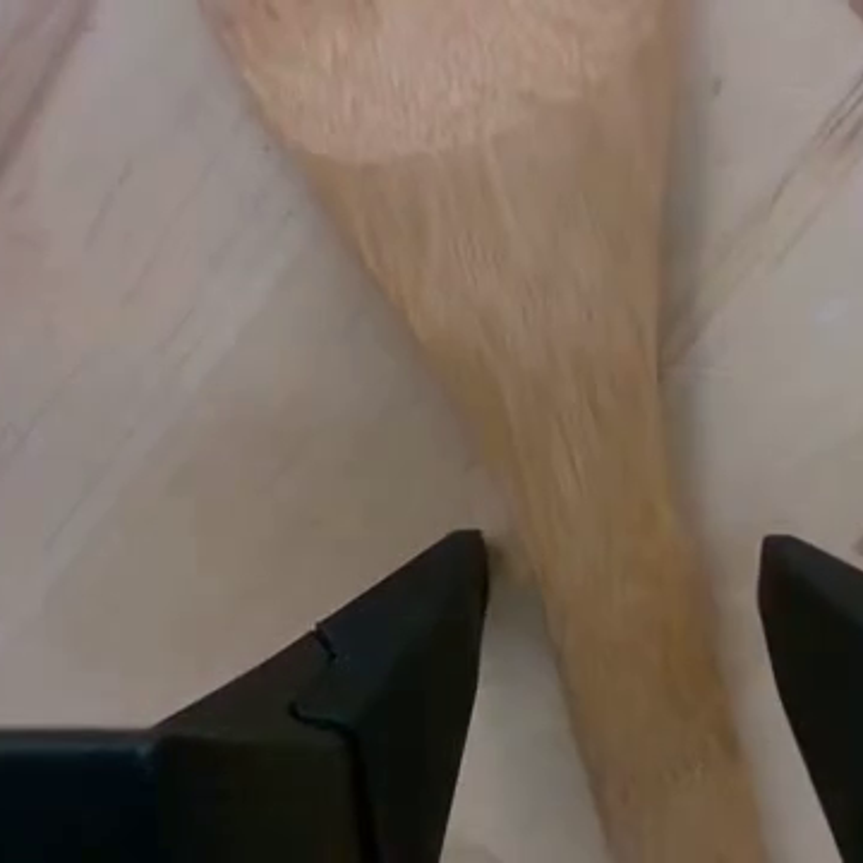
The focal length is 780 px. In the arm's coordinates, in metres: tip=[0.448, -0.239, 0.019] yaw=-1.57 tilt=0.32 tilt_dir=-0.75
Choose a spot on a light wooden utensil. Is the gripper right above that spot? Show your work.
Light wooden utensil: at (471, 111)
Going straight down, the gripper lands at: (616, 571)
Offset right in the picture ~ -0.020 m
Offset up in the picture ~ 0.062 m
Picture right, in the arm's axes = (cos(yaw), sin(yaw)) = (cos(-1.57), sin(-1.57)) = (0.001, -1.000)
Picture up, in the arm's axes = (-sin(yaw), cos(yaw)) = (1.000, 0.001)
Move = offset right * picture right + offset up * picture up = -0.020 * (0.001, -1.000) + 0.062 * (1.000, 0.001) = (0.062, 0.020) m
Goal = tip + move = (0.448, -0.239) + (0.062, 0.020) = (0.510, -0.219) m
Distance to move = sqrt(0.062**2 + 0.020**2) = 0.065 m
Lined up (within 0.02 m)? 0.065 >= 0.02, so no
